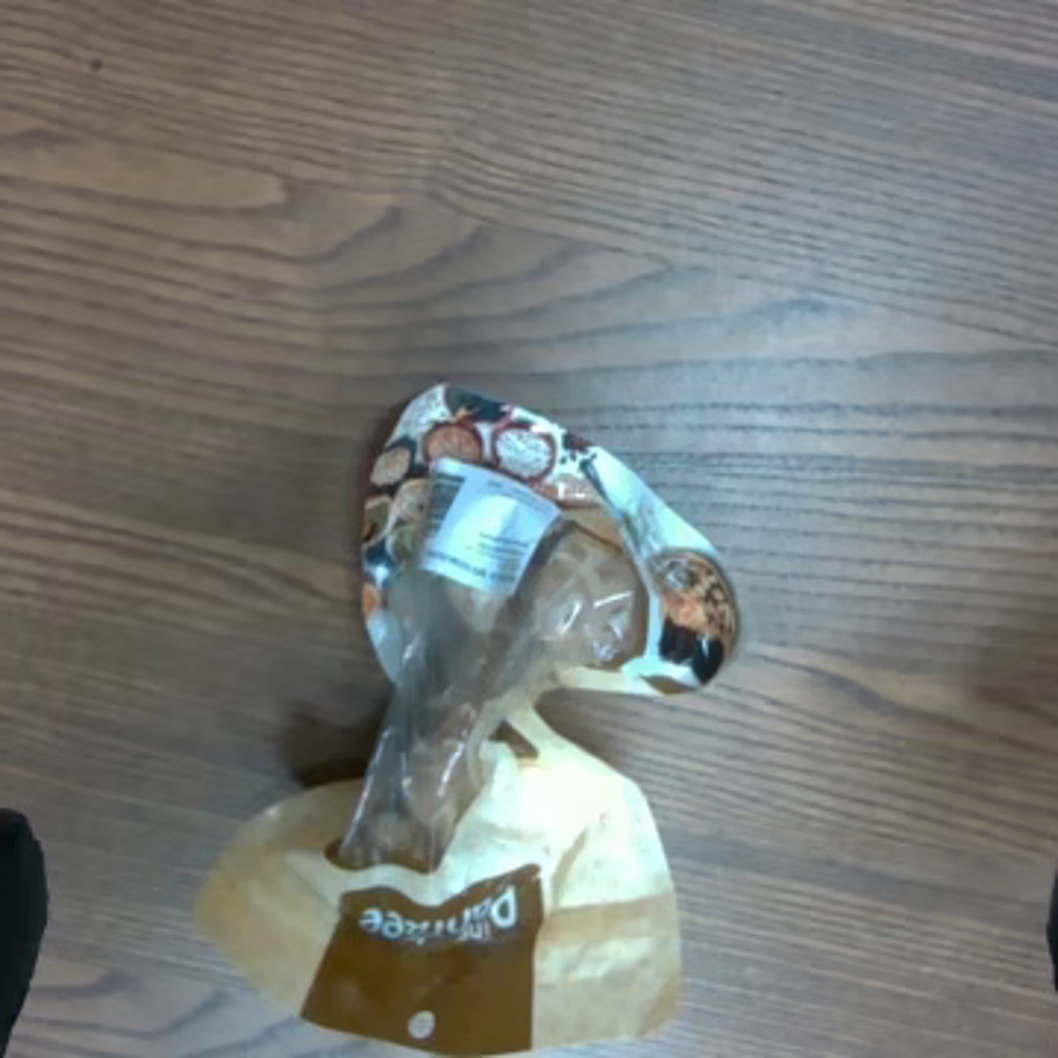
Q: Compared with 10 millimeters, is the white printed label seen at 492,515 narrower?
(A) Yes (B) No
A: B
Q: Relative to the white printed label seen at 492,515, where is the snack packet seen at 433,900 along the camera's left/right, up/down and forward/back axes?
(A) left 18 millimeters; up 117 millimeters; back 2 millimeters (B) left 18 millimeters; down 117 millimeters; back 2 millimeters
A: B
